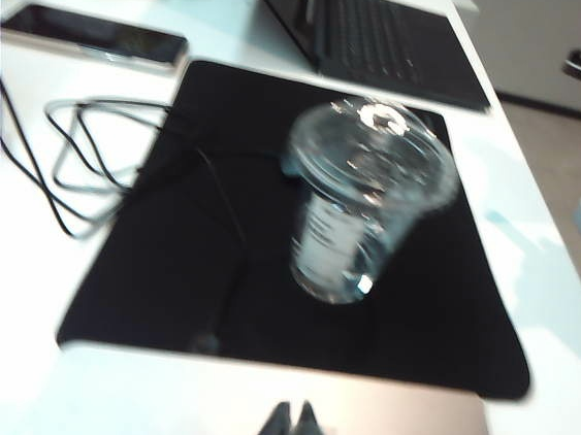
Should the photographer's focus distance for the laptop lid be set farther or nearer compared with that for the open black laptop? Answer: nearer
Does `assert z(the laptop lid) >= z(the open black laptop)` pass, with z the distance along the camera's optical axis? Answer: no
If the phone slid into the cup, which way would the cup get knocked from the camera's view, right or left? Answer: right
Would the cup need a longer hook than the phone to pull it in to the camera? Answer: no
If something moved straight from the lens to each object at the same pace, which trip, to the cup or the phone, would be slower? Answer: the phone
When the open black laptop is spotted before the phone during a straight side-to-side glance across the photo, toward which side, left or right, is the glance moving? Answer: left
